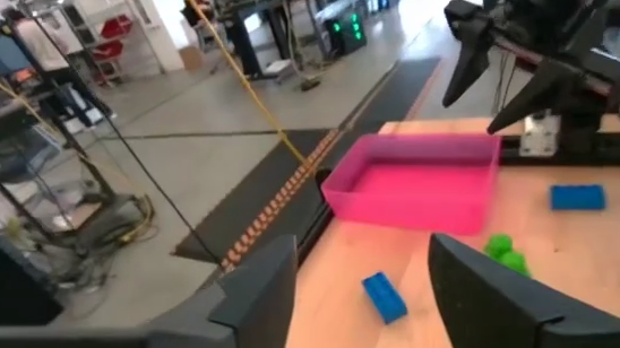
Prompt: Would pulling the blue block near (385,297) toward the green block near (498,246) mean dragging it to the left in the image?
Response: No

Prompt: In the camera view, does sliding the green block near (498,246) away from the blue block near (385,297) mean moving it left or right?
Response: Right

